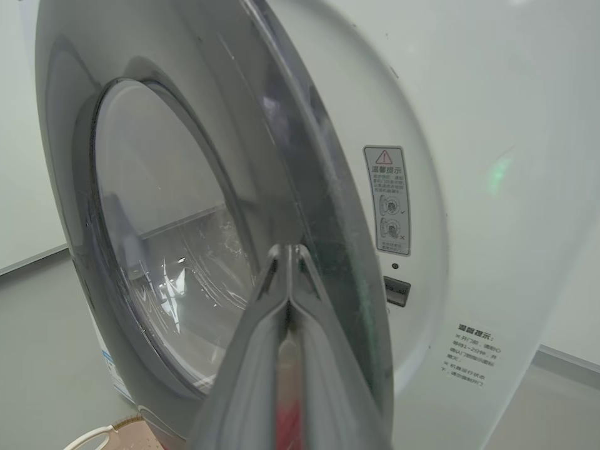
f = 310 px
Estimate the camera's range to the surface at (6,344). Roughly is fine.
661 mm
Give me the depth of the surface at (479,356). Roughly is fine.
198 mm
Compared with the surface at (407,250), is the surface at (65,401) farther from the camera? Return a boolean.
true
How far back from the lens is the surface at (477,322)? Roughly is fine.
192 mm
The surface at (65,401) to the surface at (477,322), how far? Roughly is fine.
742 mm
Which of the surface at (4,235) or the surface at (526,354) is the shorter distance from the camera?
the surface at (526,354)
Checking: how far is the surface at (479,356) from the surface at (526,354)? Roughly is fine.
25 mm
